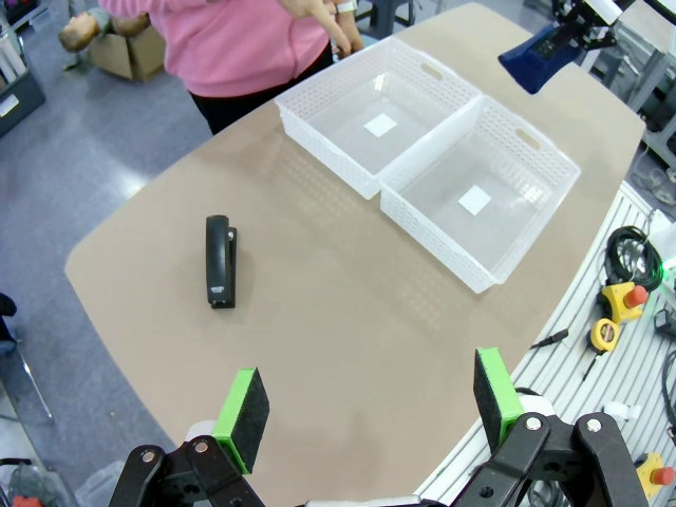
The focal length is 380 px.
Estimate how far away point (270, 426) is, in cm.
43.7
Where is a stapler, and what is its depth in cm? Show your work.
Position in the image: (219, 261)
Edge pixels: (220, 216), (220, 307)
Span in the image = 307 - 216 = 91 px
Real span ≈ 11.9 cm
Distance from the camera = focal length * real span / span in the image = 380 * 11.9 / 91 = 49.7 cm
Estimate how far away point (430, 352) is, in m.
0.49
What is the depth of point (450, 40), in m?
0.78
